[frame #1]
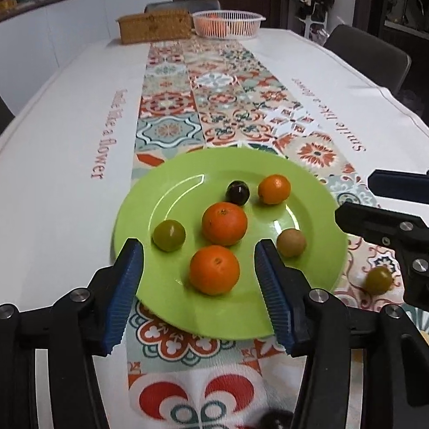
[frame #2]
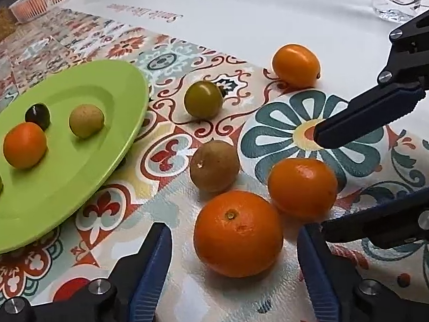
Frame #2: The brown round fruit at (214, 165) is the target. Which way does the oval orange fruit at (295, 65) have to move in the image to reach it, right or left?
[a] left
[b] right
[a]
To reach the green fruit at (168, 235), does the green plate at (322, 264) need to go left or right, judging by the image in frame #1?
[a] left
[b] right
[a]
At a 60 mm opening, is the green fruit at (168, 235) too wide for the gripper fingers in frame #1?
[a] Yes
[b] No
[b]
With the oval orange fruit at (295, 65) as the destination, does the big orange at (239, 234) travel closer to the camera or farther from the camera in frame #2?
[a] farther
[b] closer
[a]
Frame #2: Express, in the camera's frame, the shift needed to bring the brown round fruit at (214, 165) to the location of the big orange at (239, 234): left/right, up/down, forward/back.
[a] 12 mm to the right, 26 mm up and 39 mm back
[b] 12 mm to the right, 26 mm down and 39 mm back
[b]
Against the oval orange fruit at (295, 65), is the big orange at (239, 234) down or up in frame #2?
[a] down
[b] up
[a]
